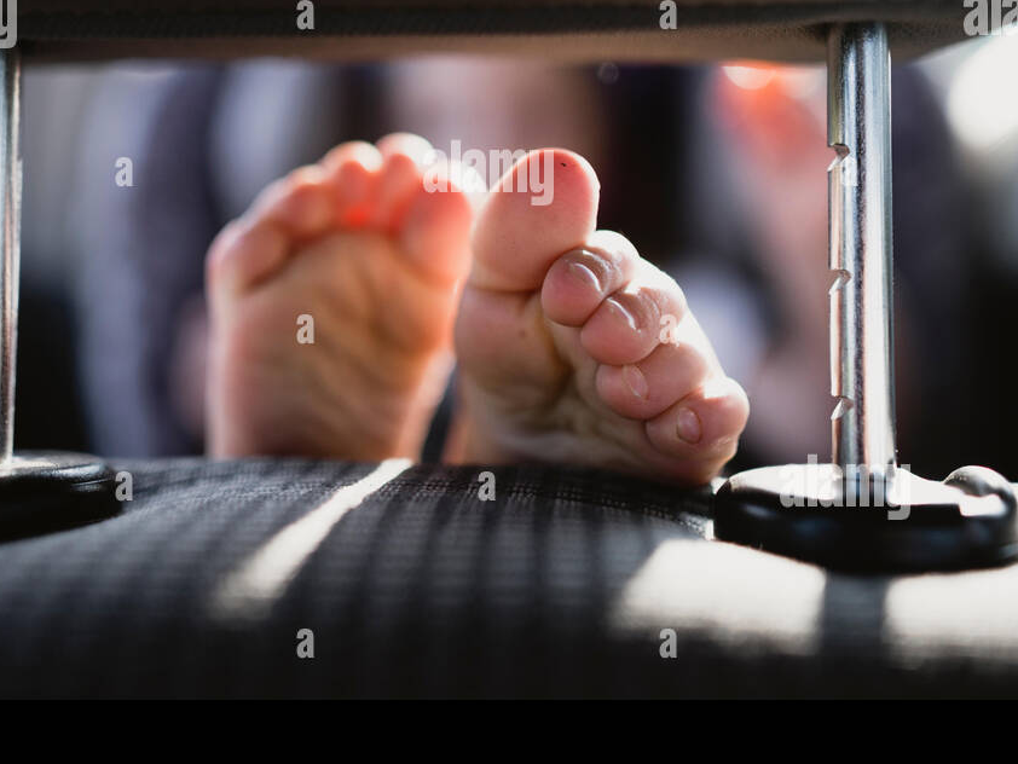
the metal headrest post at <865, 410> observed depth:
282 millimetres
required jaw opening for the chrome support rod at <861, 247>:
11 millimetres
